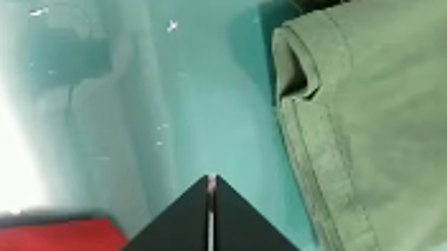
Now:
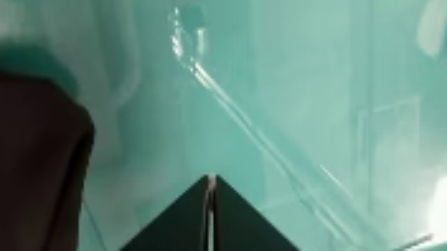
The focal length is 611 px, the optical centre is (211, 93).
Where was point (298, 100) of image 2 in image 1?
out of view
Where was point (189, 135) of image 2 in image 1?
out of view
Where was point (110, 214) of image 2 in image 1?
out of view
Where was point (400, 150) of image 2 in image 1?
out of view
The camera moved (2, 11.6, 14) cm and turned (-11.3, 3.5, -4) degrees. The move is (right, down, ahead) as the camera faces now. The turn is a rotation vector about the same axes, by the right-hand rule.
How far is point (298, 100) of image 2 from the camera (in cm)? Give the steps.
Same point in image 1: out of view, so can't triangulate
Estimated depth ≈ 35.8 cm
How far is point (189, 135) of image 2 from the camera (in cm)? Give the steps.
Same point in image 1: out of view, so can't triangulate
Estimated depth ≈ 34.4 cm
